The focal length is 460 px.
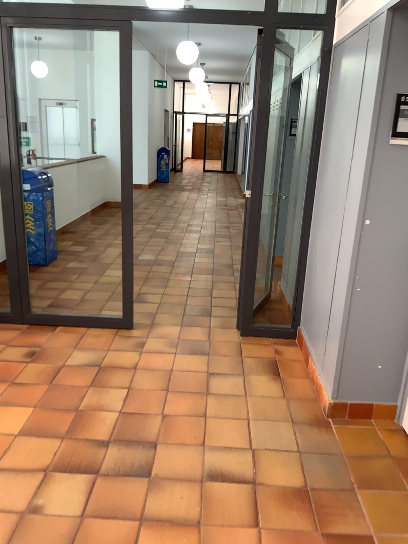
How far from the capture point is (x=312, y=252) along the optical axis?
11.1 ft

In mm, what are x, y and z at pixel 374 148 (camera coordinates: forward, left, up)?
(2283, -855, 587)

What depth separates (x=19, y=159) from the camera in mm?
3514

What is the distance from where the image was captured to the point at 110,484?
2.10m

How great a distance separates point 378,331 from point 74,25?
283cm

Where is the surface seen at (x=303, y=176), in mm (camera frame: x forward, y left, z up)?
(3502, -774, 689)

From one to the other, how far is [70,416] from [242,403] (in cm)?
101

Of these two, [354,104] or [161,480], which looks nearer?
[161,480]

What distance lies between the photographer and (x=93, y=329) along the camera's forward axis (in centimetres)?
370

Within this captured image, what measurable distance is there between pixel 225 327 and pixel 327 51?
2.23 meters

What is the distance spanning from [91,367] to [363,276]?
186 cm

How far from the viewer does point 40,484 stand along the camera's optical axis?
208 centimetres

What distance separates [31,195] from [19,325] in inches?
63.9

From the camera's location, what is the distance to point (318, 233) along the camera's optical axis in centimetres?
320

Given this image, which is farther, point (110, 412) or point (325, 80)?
point (325, 80)

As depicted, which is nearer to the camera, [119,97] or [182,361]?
[182,361]

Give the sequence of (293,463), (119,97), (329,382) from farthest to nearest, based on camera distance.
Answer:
(119,97) > (329,382) > (293,463)

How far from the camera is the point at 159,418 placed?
2.59m

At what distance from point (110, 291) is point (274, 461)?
8.68ft

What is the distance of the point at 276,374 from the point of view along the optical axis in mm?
3139

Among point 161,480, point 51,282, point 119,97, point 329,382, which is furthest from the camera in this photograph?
point 51,282

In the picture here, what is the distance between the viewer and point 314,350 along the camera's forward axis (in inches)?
125

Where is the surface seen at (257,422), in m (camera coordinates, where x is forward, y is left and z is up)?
(2.59, -0.31, -0.89)
